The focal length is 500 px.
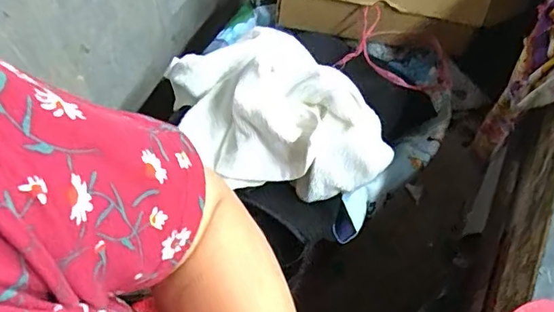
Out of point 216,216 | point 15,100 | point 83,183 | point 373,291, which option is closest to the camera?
point 15,100

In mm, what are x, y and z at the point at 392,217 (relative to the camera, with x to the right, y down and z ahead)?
(258, 138, 1125)

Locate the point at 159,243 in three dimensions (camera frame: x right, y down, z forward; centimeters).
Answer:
(-5.9, 4.4, 25.5)

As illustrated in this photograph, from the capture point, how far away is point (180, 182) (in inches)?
10.02

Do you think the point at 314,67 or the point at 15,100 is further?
the point at 314,67

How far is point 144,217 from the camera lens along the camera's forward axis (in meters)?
0.238

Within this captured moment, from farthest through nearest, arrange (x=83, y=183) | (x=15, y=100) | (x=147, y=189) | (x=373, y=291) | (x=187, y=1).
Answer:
1. (x=373, y=291)
2. (x=187, y=1)
3. (x=147, y=189)
4. (x=83, y=183)
5. (x=15, y=100)

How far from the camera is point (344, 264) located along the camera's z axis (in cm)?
111.2

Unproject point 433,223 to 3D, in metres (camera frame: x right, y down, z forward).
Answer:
(0.345, 0.149, 1.105)

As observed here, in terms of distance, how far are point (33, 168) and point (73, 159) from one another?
0.022 m

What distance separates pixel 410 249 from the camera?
1.099 m

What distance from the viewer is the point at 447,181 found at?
1115mm

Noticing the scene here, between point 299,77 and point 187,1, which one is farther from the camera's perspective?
point 187,1

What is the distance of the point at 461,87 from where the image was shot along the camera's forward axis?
4.099ft

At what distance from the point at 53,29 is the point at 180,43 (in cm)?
24.6

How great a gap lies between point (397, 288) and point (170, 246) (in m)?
0.901

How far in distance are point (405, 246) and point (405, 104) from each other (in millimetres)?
563

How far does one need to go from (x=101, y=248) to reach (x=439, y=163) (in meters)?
1.008

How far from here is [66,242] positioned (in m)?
0.192

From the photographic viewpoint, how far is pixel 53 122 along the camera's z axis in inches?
7.40

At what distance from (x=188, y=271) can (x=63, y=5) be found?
355mm

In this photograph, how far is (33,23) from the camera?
48.5 cm

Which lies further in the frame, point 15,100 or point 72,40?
point 72,40
